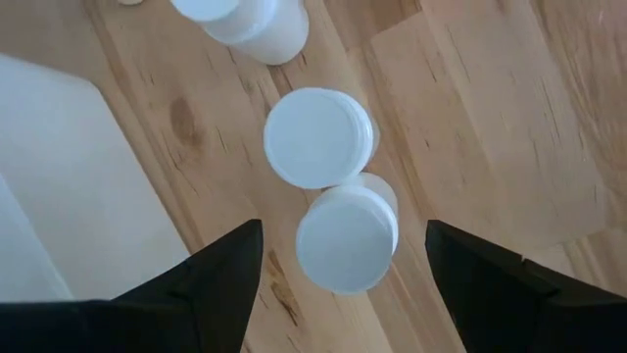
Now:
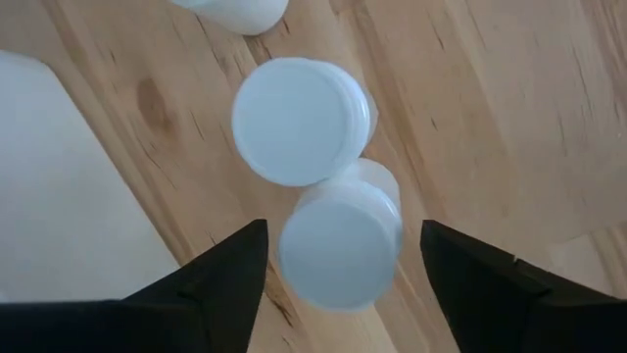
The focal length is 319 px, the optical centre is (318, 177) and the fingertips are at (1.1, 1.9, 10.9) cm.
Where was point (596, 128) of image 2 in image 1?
[564, 154]
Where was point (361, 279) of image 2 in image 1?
[362, 267]
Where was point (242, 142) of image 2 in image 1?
[270, 153]
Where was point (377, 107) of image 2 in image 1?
[379, 129]
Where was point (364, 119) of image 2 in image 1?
[369, 138]
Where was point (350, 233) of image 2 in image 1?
[355, 229]
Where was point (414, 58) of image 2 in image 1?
[412, 89]
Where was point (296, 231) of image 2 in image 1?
[312, 225]
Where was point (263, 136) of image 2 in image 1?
[288, 148]
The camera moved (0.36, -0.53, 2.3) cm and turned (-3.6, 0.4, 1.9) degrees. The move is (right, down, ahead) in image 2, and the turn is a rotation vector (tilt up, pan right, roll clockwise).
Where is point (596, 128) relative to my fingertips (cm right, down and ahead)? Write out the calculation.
In image 1: (564, 154)
Lens distortion: small
With the camera's turn undone = (564, 154) rotated by (3.6, -0.4, -1.9) degrees = (561, 126)
Disparity in x = 561 - 596 = -35 px
Pixels from centre = 561 - 318 = 243 px
Depth = (focal length * move right - pixels from centre * move ahead) / disparity = (319 * 0.36 - 243 * 2.3) / (-35) = (114.84 - 558.9) / (-35) = -444.06 / (-35) = 12.7 cm
Right of the camera = (x - centre x) * depth / focal length = (596 - 318) * 12.7 / 319 = 11.1 cm
Down from the camera = (y - centre y) * depth / focal length = (128 - 177) * 12.7 / 319 = -2.0 cm
From the fingertips = (right, down, depth) - fingertips = (11.1, -2.0, 12.7) - (1.1, 1.9, 10.9) = (10.0, -3.9, 1.8) cm
Between the fingers? no
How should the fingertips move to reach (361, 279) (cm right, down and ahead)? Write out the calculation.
In image 1: (362, 267)
Lens distortion: small
With the camera's turn undone = (362, 267) rotated by (3.6, -0.4, -1.9) degrees = (362, 244)
Disparity in y = 244 - 279 = -35 px
Pixels from centre = 244 - 177 = 67 px
Depth = (focal length * move down - pixels from centre * move ahead) / disparity = (319 * (-0.53) - 67 * 2.3) / (-35) = (-169.07 - 154.1) / (-35) = -323.17 / (-35) = 9.2 cm
Right of the camera = (x - centre x) * depth / focal length = (361 - 318) * 9.2 / 319 = 1.2 cm
Down from the camera = (y - centre y) * depth / focal length = (279 - 177) * 9.2 / 319 = 2.9 cm
From the fingertips = (right, down, depth) - fingertips = (1.2, 2.9, 9.2) - (1.1, 1.9, 10.9) = (0.1, 1.0, -1.7) cm
Between the fingers? yes
